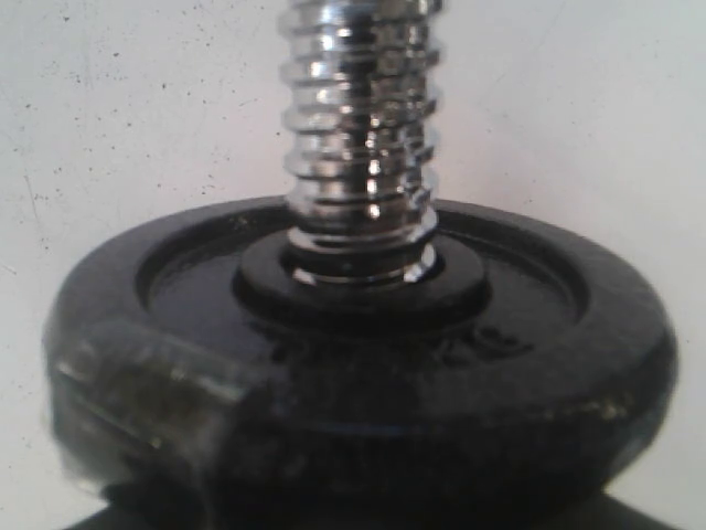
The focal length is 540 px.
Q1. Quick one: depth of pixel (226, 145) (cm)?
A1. 16.9 centimetres.

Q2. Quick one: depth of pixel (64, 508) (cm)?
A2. 17.0 centimetres.

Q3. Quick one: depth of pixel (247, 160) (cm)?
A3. 17.2 centimetres.

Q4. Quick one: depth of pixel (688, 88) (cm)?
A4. 21.7 centimetres.

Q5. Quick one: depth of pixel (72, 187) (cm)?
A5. 15.7 centimetres.

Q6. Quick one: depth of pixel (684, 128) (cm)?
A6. 21.7 centimetres.

